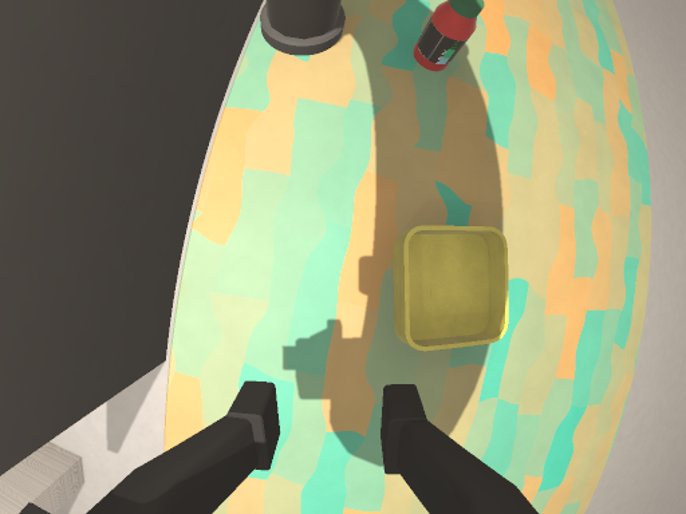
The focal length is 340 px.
> What is the depth separation between the tray at (450, 287) and pixel (126, 433), the farther of the two? Give it in cm. A rough figure will do.
62 centimeters
> What distance separates the bottle at (446, 32) from the camera? Give it in cm. A rough figure will do.
26 centimeters
> Check whether the distance from the camera to pixel (150, 445) is below 40 centimeters. Write 1 for yes and 0 for no.
0
